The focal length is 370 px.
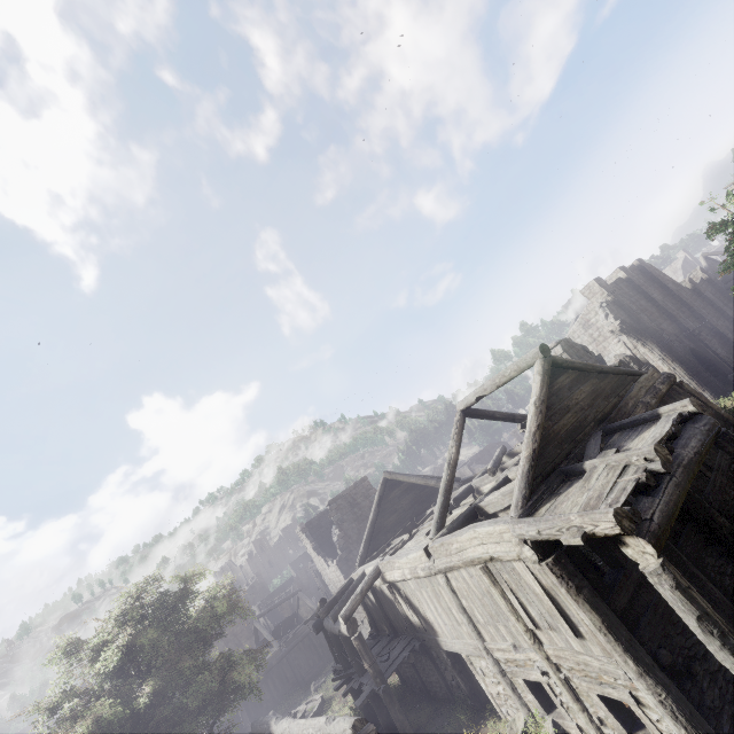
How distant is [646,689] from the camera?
6.64 metres

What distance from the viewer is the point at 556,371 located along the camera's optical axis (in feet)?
36.6

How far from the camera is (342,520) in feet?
95.2

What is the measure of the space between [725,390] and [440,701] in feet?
85.8

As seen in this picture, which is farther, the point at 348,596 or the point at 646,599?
the point at 348,596

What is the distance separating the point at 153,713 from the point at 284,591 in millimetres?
63396

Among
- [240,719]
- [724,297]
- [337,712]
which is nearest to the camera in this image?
[337,712]

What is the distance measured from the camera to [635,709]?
23.3 feet

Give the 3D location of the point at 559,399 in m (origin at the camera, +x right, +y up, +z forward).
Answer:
(5.54, -0.94, 10.58)

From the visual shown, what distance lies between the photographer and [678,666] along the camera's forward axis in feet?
23.2

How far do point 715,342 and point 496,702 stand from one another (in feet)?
106

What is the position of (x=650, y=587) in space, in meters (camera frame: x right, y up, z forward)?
(6.10, -4.74, 7.88)

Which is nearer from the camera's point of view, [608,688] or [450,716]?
[608,688]

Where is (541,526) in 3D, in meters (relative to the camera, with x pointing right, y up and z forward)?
(3.50, -3.20, 7.35)

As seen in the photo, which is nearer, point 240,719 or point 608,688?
point 608,688

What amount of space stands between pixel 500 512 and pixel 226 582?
1727 centimetres

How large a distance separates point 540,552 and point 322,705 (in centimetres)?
2370

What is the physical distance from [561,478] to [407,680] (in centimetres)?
1486

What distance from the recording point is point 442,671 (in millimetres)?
13938

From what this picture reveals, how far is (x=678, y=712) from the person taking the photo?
6.39 meters

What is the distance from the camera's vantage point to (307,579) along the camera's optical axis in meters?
70.2

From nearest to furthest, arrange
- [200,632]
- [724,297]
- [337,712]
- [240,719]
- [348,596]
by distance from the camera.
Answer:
1. [348,596]
2. [200,632]
3. [337,712]
4. [240,719]
5. [724,297]

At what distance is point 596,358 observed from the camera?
1836 centimetres
